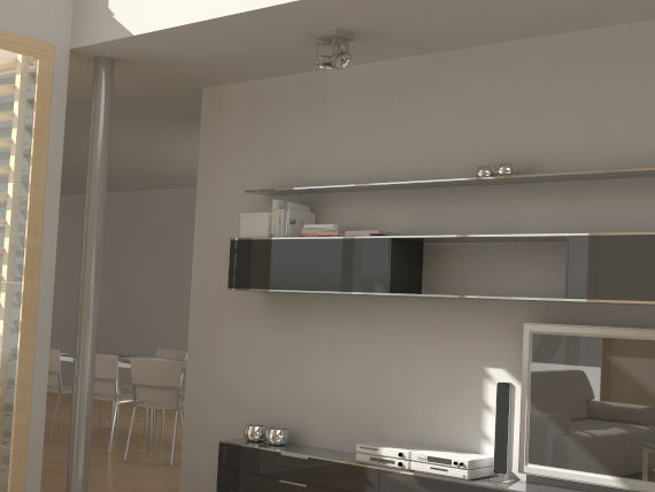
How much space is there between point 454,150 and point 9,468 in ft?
9.86

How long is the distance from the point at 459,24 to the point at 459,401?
1933mm

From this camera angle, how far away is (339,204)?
19.6 feet

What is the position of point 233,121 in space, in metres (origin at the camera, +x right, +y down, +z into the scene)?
(-0.61, -0.81, 6.60)

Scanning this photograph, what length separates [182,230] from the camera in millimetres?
12513

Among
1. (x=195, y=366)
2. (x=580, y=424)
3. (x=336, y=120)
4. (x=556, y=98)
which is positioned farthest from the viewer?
(x=195, y=366)

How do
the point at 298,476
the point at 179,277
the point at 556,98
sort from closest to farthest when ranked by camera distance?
the point at 556,98 → the point at 298,476 → the point at 179,277

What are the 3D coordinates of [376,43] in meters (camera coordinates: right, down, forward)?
(0.26, -1.09, 5.48)

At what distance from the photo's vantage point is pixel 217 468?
237 inches

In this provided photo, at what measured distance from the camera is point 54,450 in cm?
846

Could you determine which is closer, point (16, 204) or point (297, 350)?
point (16, 204)

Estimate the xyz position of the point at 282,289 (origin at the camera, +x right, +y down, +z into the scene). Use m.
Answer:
(-0.26, 0.25, 5.80)

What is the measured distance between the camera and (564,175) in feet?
15.9

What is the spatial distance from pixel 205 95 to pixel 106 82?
0.88m

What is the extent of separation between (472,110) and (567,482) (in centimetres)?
197

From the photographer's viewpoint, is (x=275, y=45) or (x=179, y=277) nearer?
(x=275, y=45)

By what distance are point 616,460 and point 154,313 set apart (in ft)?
28.8

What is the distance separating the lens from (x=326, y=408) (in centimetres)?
590

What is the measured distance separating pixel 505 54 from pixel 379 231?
1.13m

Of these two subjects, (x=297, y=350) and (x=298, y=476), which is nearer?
(x=298, y=476)

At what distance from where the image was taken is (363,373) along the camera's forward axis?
5.75 metres

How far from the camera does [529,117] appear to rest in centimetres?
521

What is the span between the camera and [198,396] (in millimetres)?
6603
